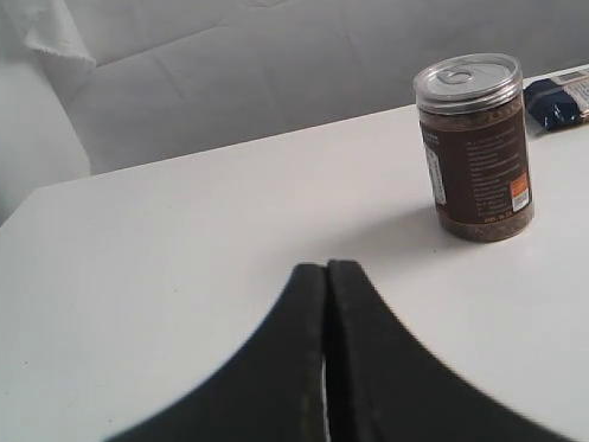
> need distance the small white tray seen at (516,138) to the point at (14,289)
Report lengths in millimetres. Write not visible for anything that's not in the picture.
not visible
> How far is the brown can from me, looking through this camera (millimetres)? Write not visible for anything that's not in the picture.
370
